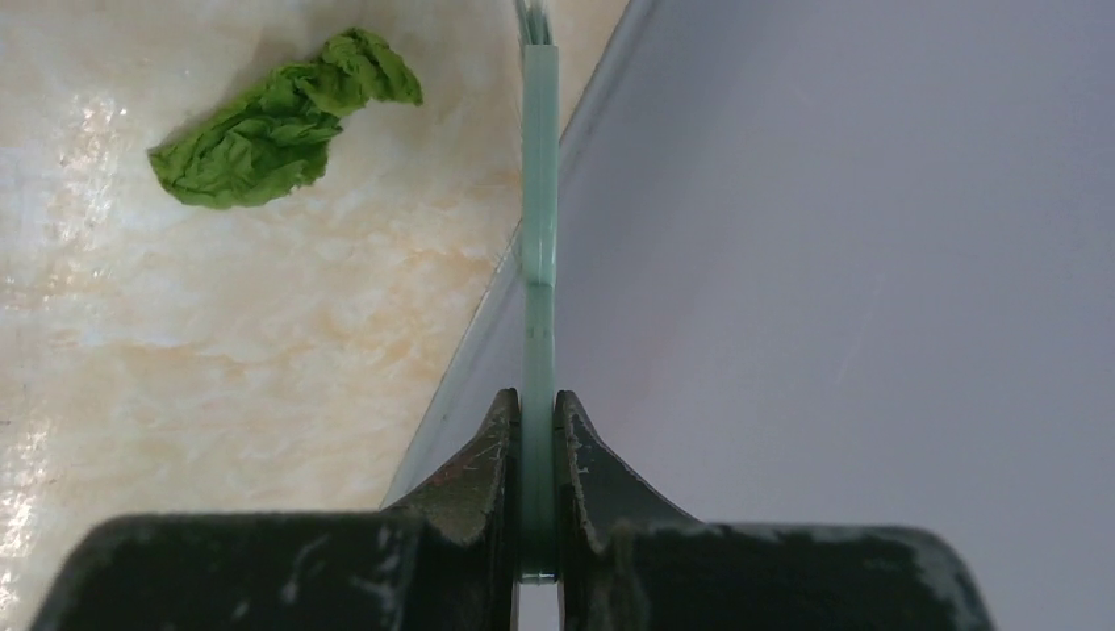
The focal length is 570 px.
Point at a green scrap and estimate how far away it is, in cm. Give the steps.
Location: (271, 126)
Edge pixels: (179, 201), (400, 56)
Size in the image = sqrt((400 - 179)^2 + (201 - 56)^2) = 264 px
True size: about 9.3 cm
Depth = focal length * true size / size in the image = 570 * 9.3 / 264 = 20.1 cm
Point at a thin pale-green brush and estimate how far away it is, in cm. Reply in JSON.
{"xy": [538, 237], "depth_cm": 14.5}
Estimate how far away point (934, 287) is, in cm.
24.4
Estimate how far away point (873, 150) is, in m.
0.262
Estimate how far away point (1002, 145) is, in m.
0.232
